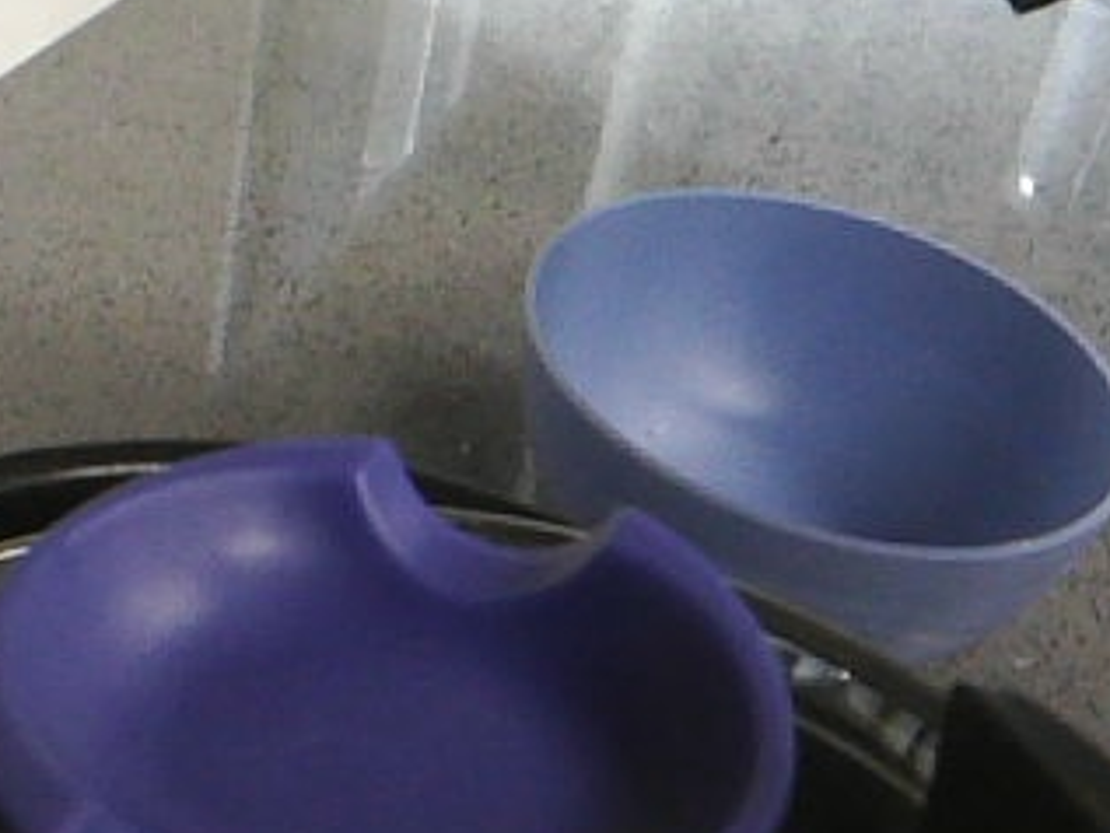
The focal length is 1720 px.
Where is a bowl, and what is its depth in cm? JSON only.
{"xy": [849, 397], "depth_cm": 48.9}
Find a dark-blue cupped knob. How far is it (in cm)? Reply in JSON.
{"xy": [355, 726], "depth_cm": 13.4}
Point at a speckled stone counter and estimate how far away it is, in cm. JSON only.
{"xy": [36, 204], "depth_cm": 53.0}
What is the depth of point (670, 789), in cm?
12.8
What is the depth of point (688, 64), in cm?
70.4
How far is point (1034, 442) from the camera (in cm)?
46.2
